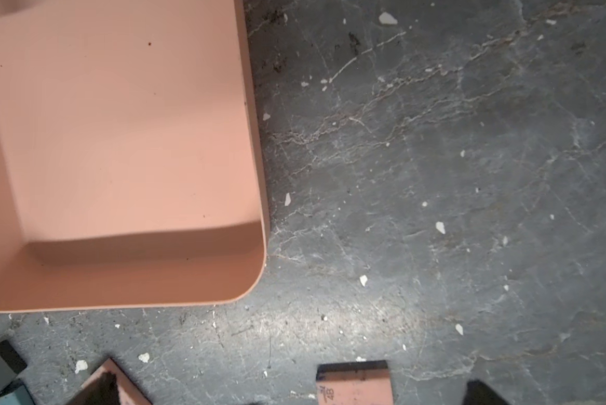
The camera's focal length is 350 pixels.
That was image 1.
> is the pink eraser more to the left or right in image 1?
left
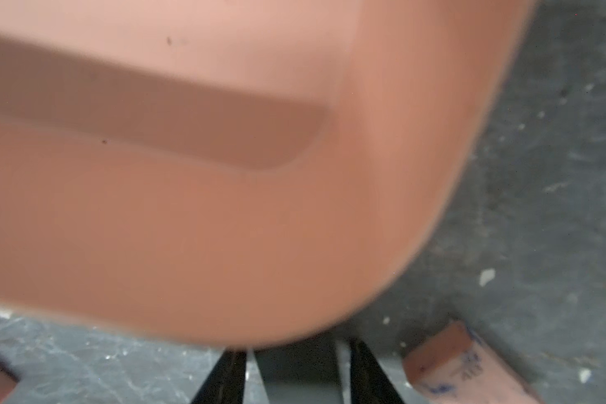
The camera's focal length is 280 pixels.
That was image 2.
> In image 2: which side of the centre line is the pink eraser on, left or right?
right
